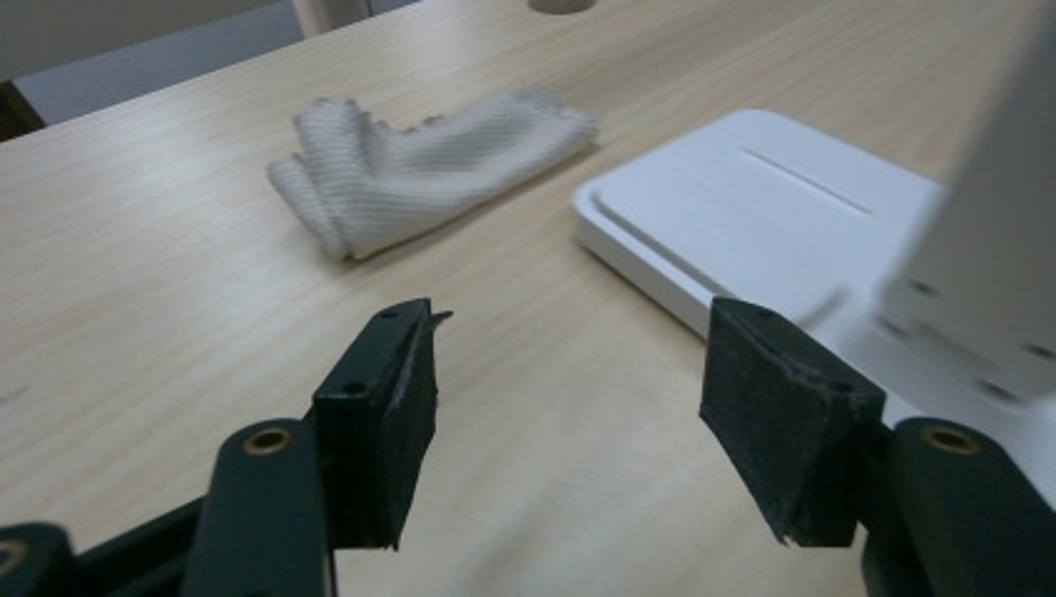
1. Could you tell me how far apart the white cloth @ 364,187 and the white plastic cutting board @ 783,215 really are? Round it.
around 15 centimeters
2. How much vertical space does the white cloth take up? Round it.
around 4 centimeters
